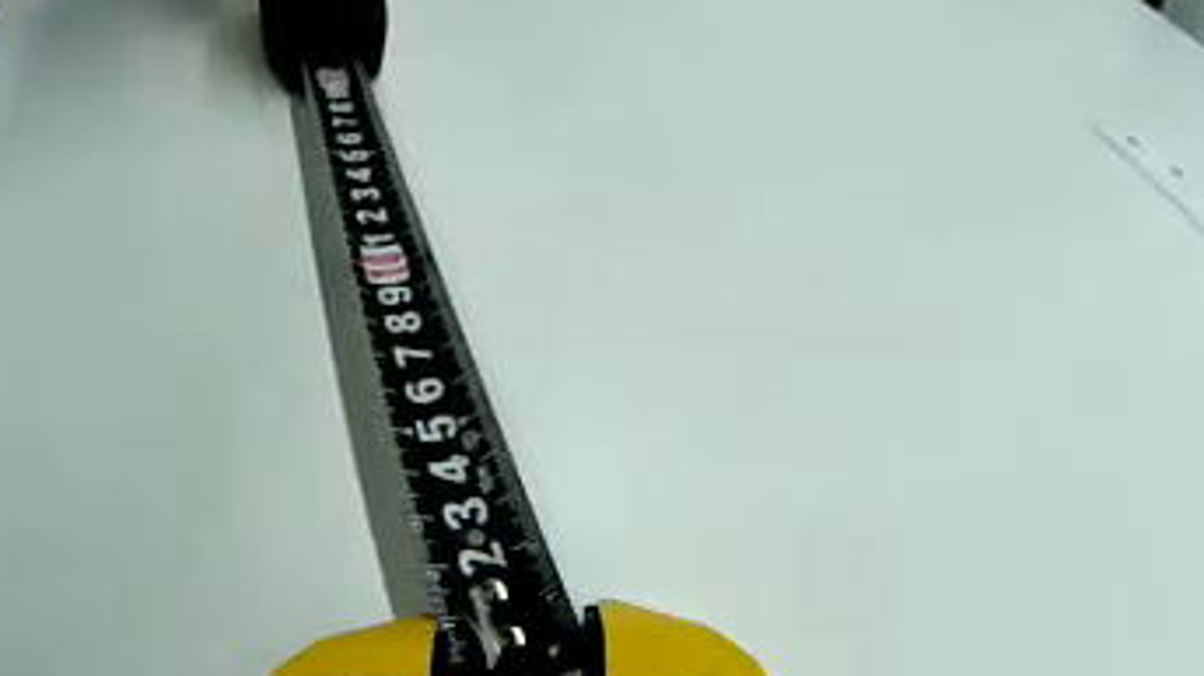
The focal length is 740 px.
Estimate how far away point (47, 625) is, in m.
0.110
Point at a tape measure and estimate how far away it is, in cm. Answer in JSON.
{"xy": [467, 562], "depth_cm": 12.3}
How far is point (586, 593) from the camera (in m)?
0.133
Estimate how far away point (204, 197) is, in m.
0.222
